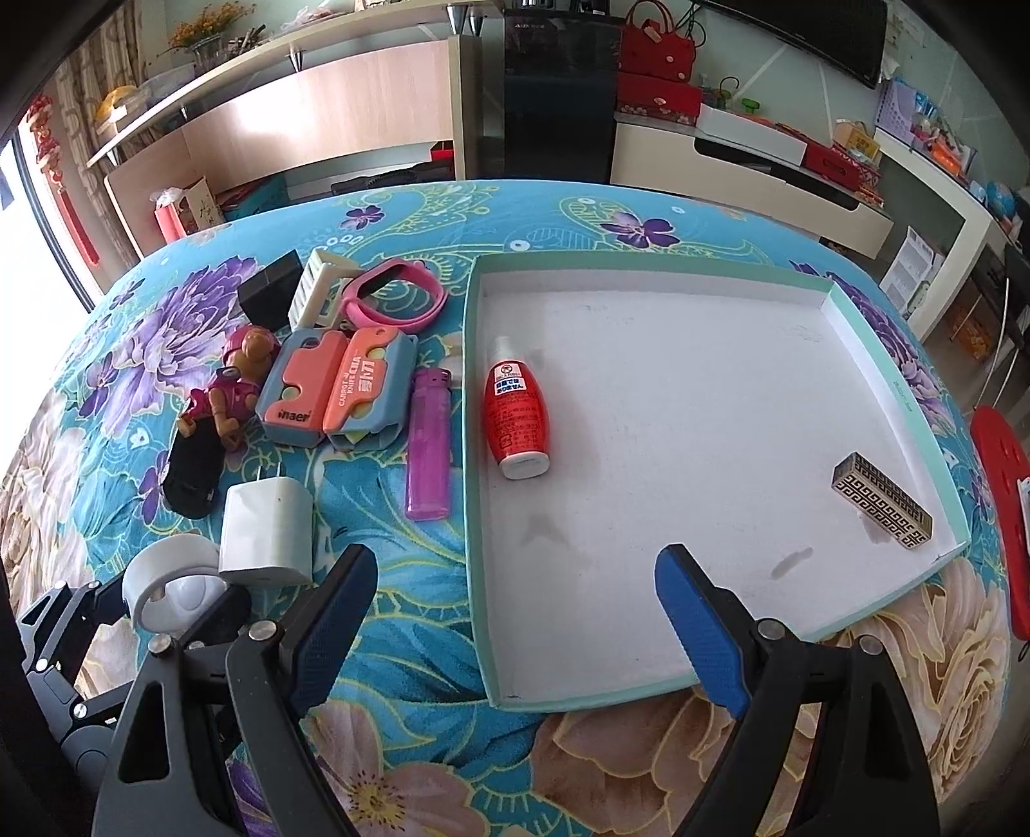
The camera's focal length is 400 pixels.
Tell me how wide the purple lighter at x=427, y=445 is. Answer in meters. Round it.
0.02 meters
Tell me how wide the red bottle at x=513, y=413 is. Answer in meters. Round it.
0.03 meters
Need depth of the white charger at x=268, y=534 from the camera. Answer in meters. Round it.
0.13 meters
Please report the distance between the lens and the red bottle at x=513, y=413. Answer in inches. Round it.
7 inches
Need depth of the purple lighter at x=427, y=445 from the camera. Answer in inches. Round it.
7 inches
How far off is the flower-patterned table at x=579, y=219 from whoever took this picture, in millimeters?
290 millimeters
